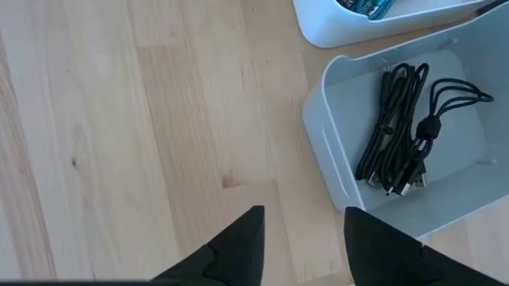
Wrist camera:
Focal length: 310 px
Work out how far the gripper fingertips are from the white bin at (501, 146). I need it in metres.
Approximately 0.281 metres.

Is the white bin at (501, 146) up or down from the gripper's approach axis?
Down.

